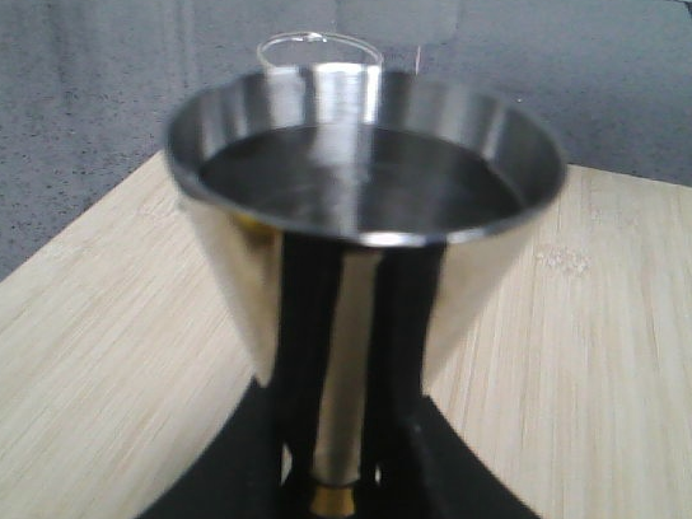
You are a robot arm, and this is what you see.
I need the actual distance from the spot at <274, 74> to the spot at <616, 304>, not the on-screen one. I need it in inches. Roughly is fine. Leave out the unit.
7

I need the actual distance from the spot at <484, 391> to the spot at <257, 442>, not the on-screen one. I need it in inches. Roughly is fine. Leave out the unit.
5

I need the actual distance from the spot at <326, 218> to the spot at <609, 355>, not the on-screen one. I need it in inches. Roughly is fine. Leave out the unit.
6

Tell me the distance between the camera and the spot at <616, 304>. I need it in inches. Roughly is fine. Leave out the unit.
9

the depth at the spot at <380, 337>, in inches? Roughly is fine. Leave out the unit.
3

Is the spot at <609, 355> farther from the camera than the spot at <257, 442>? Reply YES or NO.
YES.

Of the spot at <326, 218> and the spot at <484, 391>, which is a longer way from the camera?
spot at <484, 391>

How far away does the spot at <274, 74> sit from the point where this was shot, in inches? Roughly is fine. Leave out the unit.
4

